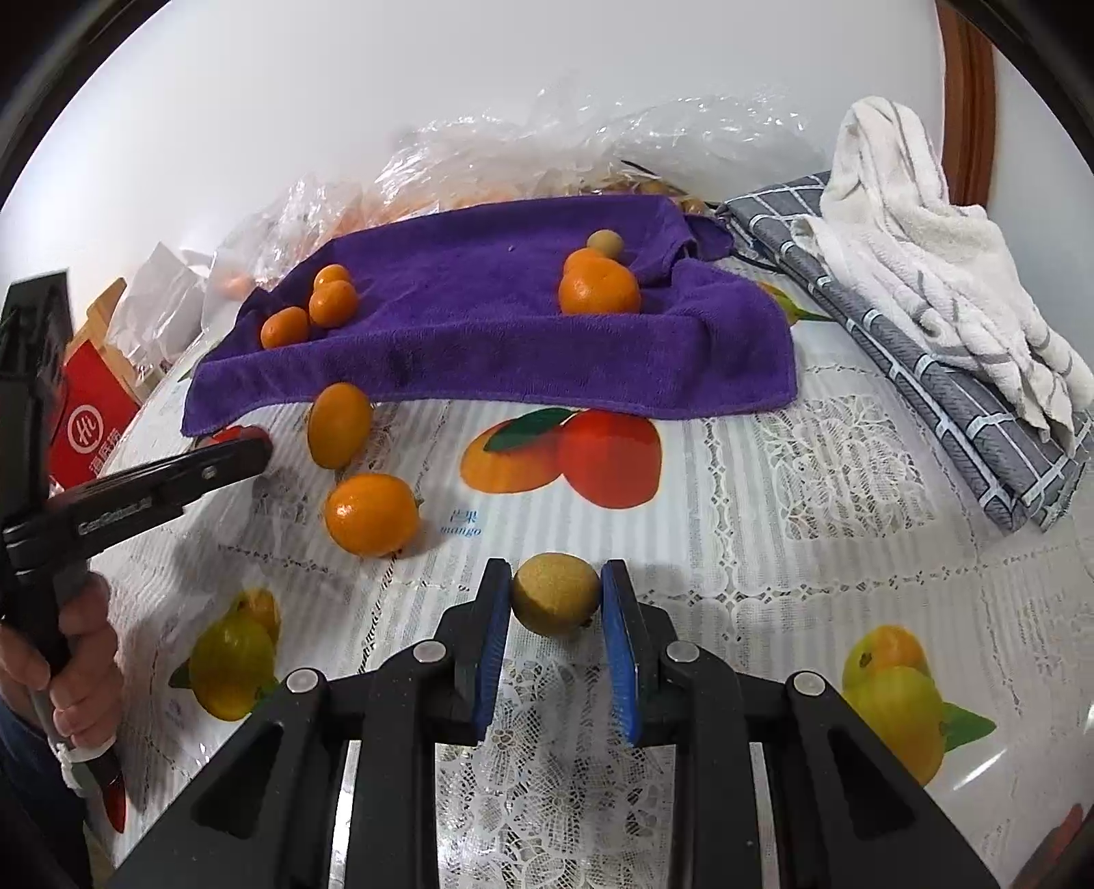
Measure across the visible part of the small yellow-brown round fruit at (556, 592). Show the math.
Real size ≈ 2.3 cm
Endpoints: (556, 552), (556, 635)
Size in pixels = 635 - 552 = 83 px
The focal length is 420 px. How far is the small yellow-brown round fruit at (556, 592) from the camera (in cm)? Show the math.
Distance = focal length * real size / size in pixels = 420 * 2.3 / 83 = 11.6 cm
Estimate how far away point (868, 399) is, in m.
0.168
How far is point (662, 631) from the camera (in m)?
0.087
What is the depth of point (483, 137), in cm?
32.4
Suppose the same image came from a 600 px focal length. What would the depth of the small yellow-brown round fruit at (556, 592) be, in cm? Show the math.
Distance = focal length * real size / size in pixels = 600 * 2.3 / 83 = 16.6 cm
